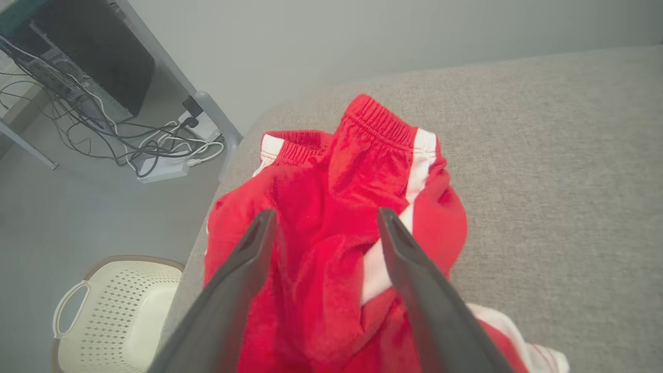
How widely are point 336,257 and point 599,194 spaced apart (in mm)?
168

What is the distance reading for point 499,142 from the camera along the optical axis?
190 mm

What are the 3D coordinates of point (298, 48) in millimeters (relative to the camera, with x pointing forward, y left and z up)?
(497, 67, 292)

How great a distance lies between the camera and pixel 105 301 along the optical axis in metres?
0.578

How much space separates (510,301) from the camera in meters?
0.136

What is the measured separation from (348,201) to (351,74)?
0.467 m

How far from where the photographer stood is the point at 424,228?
125mm

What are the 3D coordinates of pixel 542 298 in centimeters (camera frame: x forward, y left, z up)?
(13.2, -11.2, -5.4)

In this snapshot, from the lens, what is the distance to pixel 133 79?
4.033 feet

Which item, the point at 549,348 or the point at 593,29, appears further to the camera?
the point at 593,29

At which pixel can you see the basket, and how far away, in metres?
(122, 290), 0.611 metres

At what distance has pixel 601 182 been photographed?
15.3 centimetres

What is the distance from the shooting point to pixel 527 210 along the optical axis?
15.7 centimetres

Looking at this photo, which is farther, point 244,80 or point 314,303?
point 244,80

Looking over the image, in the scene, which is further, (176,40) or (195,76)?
(195,76)

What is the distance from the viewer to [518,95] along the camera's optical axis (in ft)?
0.699

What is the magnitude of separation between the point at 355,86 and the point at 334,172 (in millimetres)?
188

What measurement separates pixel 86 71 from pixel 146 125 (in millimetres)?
277
